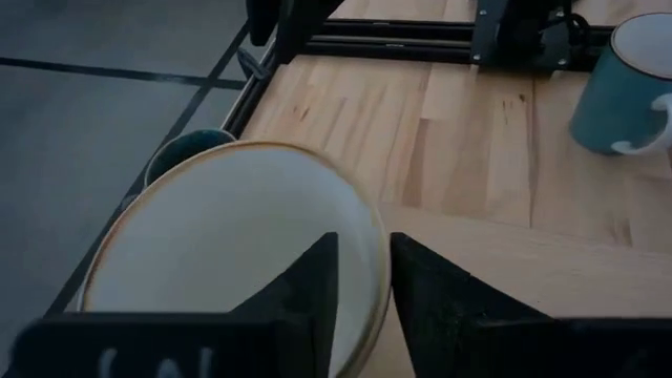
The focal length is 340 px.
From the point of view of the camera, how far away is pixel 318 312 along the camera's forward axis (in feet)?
0.20

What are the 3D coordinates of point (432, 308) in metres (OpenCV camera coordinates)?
(0.020, 0.025, 0.073)

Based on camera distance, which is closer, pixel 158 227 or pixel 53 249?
pixel 158 227

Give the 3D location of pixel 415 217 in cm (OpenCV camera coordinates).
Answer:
(5.2, 1.7, 23.0)

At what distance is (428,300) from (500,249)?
6.20 inches

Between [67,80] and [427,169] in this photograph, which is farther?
[67,80]

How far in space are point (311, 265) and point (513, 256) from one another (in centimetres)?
17.0

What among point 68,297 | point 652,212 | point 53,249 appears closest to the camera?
point 652,212

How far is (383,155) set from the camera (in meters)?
0.44

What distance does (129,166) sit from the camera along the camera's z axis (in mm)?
1827

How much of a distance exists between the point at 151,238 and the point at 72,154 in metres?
2.33

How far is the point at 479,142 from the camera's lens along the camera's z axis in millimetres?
429

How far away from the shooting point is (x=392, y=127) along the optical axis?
46.2 cm

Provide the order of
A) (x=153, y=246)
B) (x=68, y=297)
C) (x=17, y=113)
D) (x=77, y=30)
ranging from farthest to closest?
(x=77, y=30) > (x=17, y=113) > (x=68, y=297) > (x=153, y=246)

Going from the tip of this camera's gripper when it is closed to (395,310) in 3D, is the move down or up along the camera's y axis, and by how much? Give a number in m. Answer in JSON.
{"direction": "down", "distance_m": 0.051}

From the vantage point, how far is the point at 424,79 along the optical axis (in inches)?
19.70

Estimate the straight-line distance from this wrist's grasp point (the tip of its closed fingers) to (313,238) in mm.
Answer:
29

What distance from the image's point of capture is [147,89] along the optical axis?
2.18 metres

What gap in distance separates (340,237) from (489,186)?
32.4 cm

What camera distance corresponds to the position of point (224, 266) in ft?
0.45

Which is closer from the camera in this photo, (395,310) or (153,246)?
(153,246)

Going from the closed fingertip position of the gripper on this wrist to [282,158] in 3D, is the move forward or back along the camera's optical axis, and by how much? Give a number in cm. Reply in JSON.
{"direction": "forward", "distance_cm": 2.7}

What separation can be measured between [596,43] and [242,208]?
0.55 m

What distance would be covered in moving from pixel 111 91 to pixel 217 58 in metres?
0.73

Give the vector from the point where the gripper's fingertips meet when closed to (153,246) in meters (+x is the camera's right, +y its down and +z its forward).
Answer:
(-0.083, 0.002, 0.024)

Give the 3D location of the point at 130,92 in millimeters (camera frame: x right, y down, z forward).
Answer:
(-1353, -646, 2192)

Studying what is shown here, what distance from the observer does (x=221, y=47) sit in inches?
91.28
